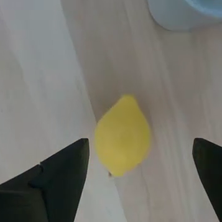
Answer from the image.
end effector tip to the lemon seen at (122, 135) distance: 31 mm
